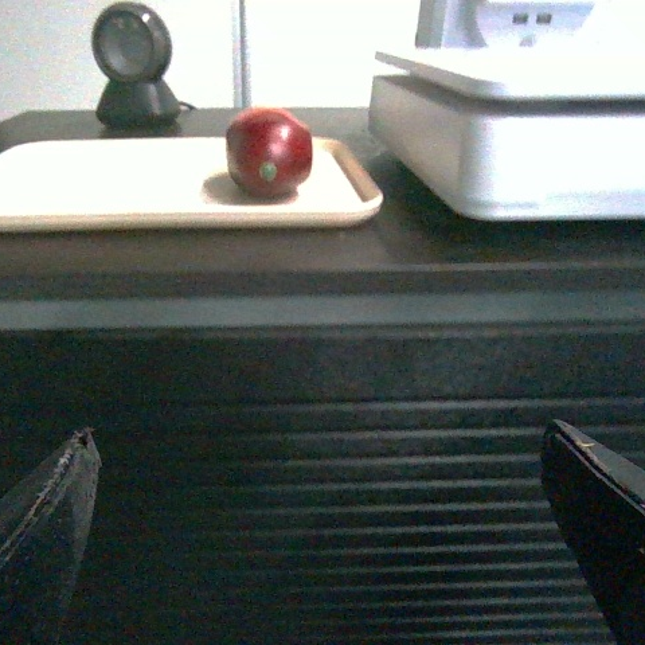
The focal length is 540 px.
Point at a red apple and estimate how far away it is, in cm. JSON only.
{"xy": [269, 151], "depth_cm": 35.3}
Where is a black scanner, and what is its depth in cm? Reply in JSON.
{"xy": [136, 65], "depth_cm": 64.6}
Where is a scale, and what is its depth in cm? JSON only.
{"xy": [524, 149], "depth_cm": 28.1}
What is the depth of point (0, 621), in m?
0.070
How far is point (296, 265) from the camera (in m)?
0.293
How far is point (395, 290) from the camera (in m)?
0.293
